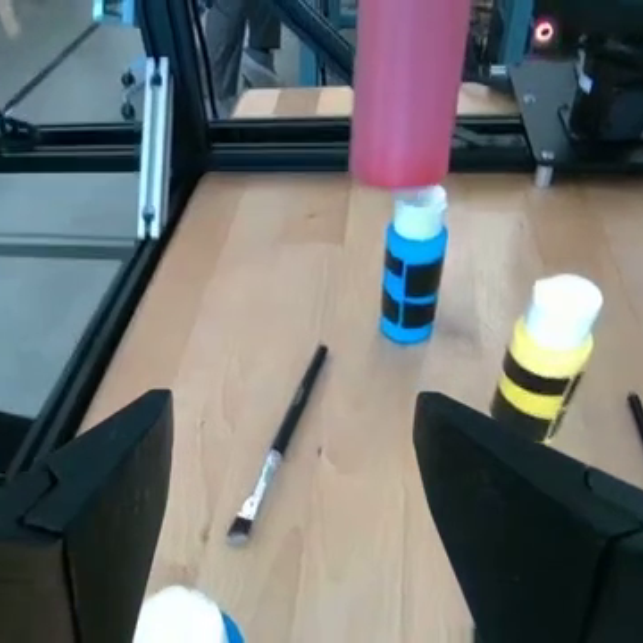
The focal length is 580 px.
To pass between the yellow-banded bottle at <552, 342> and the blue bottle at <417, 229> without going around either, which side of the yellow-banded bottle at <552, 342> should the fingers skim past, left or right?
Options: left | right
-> left
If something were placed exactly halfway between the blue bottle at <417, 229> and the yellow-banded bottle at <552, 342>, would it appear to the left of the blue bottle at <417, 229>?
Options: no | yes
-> no
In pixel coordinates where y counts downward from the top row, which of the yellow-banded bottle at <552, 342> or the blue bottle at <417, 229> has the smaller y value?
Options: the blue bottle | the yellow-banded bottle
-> the blue bottle
